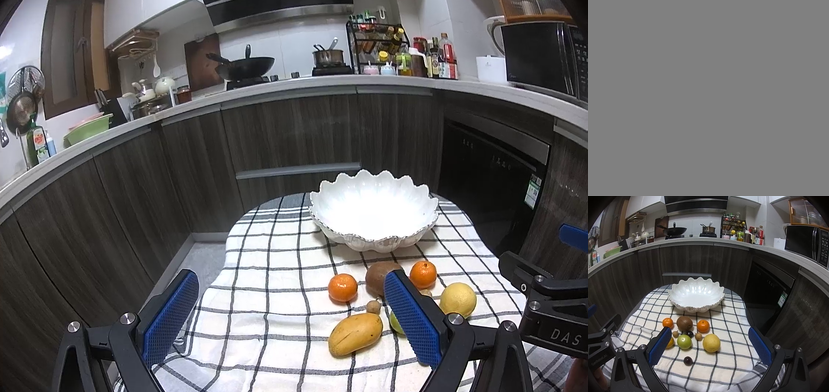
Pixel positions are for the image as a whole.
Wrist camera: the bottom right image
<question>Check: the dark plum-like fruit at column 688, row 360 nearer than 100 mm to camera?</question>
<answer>no</answer>
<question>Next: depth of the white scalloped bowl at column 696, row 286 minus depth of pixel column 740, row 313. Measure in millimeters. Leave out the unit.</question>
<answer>135</answer>
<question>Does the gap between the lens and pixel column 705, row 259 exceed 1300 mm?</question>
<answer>no</answer>
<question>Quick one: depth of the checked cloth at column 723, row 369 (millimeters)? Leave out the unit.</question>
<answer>217</answer>
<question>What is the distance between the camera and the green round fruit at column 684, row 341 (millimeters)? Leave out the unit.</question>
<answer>253</answer>
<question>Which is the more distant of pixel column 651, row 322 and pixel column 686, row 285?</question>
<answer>pixel column 686, row 285</answer>
